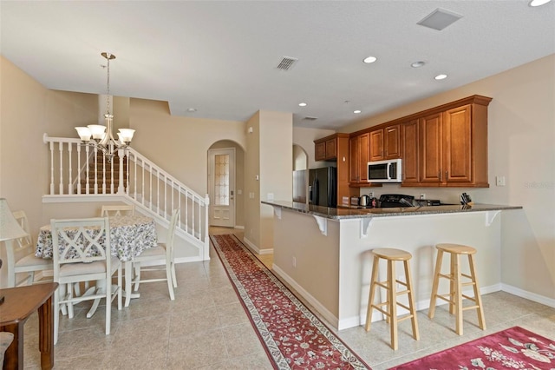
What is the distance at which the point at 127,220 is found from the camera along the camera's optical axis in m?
3.04

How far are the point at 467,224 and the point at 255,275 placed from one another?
2.77 m

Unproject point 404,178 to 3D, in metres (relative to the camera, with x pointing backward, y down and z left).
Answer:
(-4.26, -0.11, -2.12)

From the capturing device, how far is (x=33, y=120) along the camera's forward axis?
357 centimetres

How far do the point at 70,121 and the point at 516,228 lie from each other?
7.31 metres

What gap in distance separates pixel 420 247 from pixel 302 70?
244cm

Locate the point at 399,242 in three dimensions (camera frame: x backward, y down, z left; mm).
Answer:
(-2576, 583, -1231)

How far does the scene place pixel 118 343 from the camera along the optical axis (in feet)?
6.97

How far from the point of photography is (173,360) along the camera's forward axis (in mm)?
1917

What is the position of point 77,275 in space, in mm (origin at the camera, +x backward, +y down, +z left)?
(-2287, 813, 1793)

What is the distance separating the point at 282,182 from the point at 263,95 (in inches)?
67.8

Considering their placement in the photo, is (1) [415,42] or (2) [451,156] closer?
(1) [415,42]

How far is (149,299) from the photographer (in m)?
2.94

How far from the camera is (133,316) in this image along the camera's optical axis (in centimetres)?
255

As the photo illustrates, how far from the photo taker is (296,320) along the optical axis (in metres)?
2.46

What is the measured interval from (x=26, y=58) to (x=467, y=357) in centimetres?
518

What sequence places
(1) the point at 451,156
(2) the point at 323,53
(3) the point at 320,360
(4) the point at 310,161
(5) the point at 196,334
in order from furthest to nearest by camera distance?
(4) the point at 310,161
(1) the point at 451,156
(2) the point at 323,53
(5) the point at 196,334
(3) the point at 320,360

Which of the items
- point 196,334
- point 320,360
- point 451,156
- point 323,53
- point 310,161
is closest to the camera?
point 320,360

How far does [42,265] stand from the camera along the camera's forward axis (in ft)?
8.09

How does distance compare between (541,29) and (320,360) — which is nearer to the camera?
(320,360)

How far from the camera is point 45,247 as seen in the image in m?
2.46

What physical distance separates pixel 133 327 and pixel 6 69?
3.25 m
